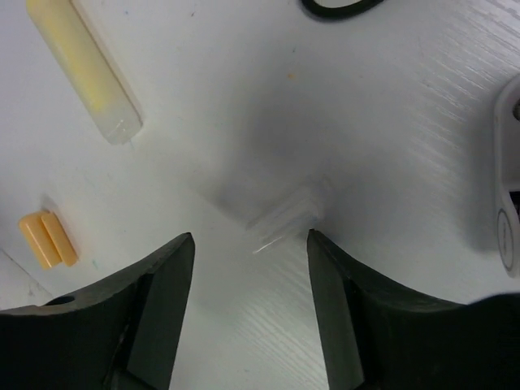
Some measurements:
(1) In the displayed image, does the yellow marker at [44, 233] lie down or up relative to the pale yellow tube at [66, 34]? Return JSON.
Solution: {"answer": "down"}
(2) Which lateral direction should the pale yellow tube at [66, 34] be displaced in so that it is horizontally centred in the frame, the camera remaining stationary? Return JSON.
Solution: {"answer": "right"}
